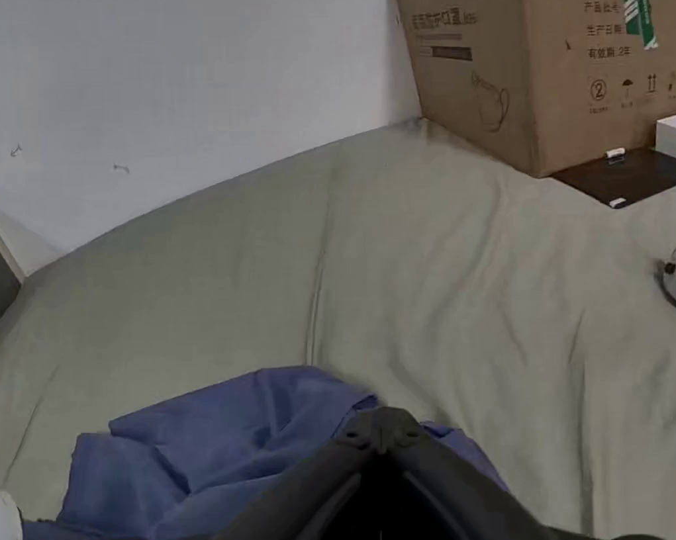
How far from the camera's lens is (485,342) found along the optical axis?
0.345 meters

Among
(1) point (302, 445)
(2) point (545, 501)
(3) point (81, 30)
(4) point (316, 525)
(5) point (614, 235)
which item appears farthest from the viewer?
(3) point (81, 30)

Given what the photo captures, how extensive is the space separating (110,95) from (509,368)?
1.155m

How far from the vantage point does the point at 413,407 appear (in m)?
0.313

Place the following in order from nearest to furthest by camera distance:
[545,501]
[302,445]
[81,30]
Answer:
[545,501] < [302,445] < [81,30]

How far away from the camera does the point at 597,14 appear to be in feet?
1.390

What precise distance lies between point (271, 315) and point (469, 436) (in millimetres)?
293

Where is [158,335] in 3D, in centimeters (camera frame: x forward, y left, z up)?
(52.2, 27.0, -9.9)

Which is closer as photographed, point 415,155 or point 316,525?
point 316,525

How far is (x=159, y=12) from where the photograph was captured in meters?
0.797

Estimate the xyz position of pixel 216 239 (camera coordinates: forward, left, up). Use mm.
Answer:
(728, 243, 60)

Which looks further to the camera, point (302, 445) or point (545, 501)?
point (302, 445)

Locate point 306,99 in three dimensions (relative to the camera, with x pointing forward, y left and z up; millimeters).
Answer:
(1010, 99, 488)

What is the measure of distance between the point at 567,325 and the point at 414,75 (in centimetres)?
94.0

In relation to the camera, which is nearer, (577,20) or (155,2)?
(577,20)

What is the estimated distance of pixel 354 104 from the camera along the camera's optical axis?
3.408ft

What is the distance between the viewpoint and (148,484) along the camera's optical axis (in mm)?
285

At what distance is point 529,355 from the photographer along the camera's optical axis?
0.314 meters

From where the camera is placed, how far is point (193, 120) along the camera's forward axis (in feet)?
3.209

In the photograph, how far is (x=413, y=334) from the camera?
38.3cm

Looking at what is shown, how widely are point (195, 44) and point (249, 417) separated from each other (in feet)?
3.184

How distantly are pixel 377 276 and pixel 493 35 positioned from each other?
1.560ft

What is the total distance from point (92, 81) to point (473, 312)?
113.4cm
